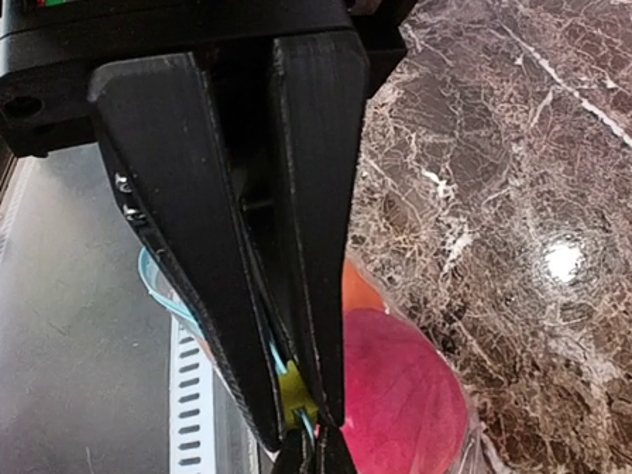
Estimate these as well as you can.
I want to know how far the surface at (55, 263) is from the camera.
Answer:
About 47.2 cm from the camera.
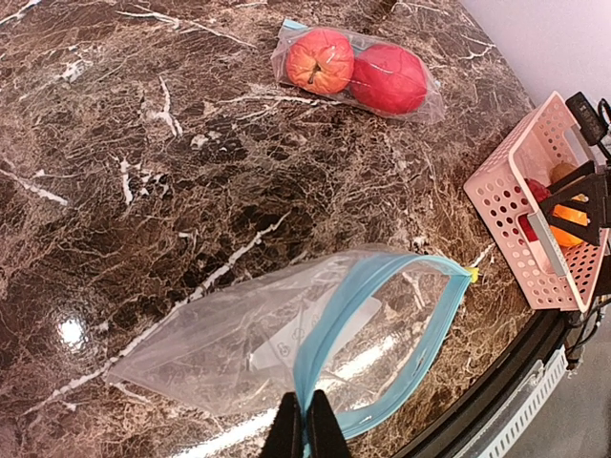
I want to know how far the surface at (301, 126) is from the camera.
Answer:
About 29.9 cm from the camera.
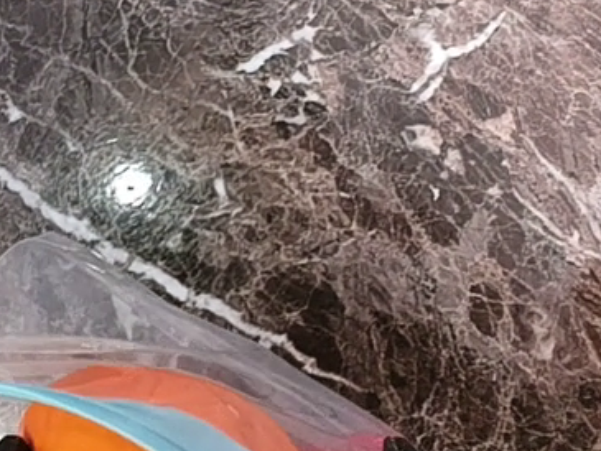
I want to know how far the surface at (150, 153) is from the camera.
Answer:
About 20.9 cm from the camera.
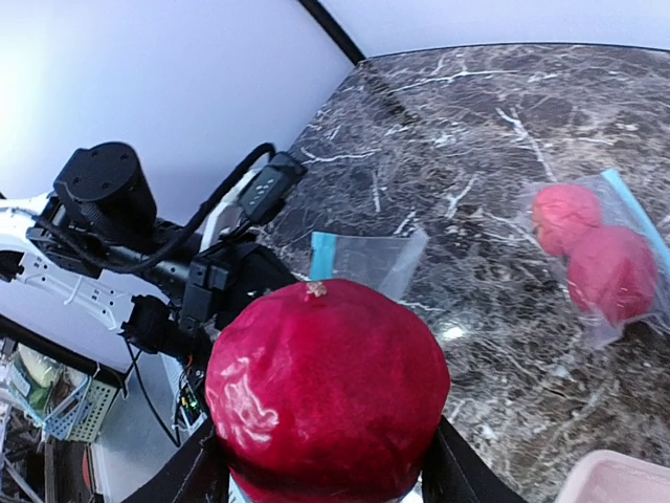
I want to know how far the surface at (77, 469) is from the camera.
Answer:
About 236.1 cm from the camera.
